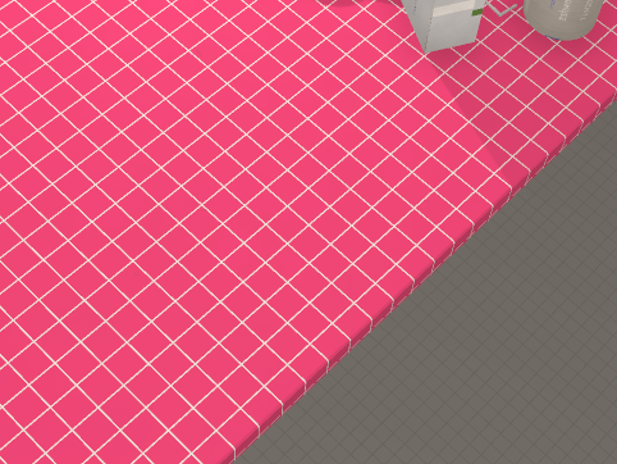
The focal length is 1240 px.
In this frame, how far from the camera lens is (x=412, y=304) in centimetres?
179.1

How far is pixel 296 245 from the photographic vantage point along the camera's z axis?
112.8 cm

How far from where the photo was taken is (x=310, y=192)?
115.6 cm

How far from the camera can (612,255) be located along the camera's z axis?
1.846 meters

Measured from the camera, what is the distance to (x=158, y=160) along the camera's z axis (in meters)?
1.165
